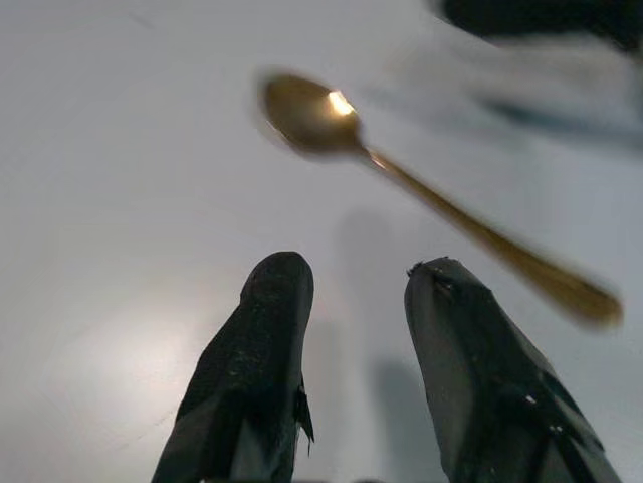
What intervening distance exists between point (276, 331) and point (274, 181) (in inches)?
5.00

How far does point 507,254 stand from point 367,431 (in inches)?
3.22

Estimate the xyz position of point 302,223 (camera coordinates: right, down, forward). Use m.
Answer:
(-0.009, -0.008, 0.173)

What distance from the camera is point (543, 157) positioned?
17.6 cm

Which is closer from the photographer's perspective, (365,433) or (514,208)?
(365,433)

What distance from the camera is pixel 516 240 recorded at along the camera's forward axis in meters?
0.154

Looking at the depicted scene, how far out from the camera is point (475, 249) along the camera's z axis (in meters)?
0.155

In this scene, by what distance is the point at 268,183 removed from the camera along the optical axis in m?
0.188

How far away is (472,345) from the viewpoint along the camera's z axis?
0.068 metres

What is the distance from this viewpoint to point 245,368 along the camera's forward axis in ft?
0.204

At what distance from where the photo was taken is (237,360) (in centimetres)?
6.3

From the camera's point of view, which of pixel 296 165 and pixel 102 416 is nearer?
pixel 102 416

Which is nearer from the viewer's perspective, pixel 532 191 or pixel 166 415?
pixel 166 415

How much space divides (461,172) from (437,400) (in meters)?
0.115

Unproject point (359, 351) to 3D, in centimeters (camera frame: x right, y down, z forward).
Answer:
(1.1, 3.6, 13.5)

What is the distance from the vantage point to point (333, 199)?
178 mm

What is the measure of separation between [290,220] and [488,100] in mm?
115

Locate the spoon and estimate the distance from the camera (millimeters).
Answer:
(402, 170), 182 millimeters
